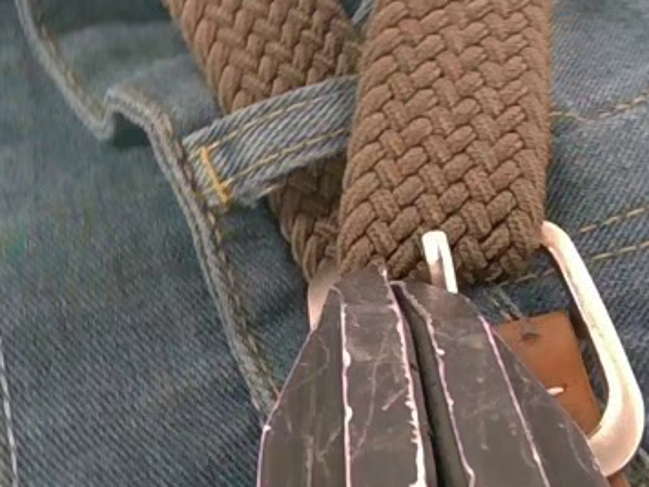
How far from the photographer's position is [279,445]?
67 millimetres

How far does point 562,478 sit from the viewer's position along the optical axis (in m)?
0.062

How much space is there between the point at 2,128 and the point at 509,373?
13.0 cm

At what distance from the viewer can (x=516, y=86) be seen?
0.114m

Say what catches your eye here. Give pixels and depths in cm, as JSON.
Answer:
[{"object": "buckle", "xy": [604, 363], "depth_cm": 10.4}]

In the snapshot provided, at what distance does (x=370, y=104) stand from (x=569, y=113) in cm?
4.8

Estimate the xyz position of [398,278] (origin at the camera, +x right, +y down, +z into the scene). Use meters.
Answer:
(0.011, 0.005, 0.104)

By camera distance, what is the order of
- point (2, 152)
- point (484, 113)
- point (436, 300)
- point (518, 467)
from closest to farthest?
point (518, 467) < point (436, 300) < point (484, 113) < point (2, 152)

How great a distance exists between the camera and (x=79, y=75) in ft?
0.524

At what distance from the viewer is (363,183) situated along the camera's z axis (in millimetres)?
108

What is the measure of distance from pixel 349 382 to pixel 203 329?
0.062 metres

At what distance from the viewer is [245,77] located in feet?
0.415

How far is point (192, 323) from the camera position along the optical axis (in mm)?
127

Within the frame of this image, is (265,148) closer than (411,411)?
No

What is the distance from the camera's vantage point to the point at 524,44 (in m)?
0.119

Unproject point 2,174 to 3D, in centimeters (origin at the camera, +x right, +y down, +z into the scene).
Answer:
(-6.7, -1.5, 15.1)

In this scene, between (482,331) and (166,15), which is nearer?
(482,331)

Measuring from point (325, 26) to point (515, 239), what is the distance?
0.055 metres
